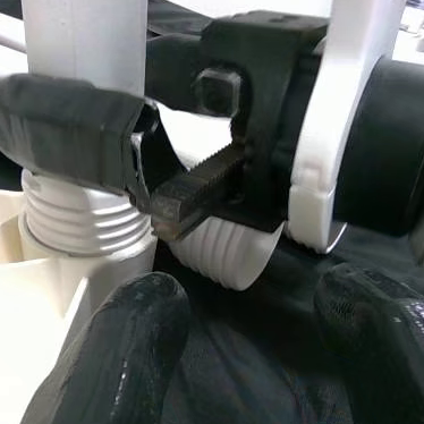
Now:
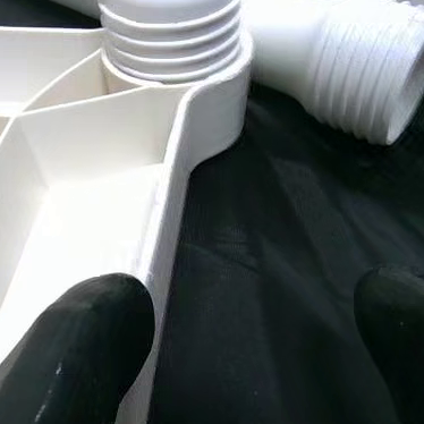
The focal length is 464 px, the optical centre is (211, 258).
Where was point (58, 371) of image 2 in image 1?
on the gripper
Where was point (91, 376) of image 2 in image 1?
on the gripper
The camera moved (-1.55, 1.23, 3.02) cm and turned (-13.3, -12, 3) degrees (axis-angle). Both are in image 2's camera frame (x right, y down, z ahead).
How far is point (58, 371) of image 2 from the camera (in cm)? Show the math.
Match in image 1: it moves with the camera, so can't triangulate
Depth by eye ≈ 6.3 cm
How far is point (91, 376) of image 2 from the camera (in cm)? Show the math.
Match in image 1: it moves with the camera, so can't triangulate
Depth by eye ≈ 6.8 cm
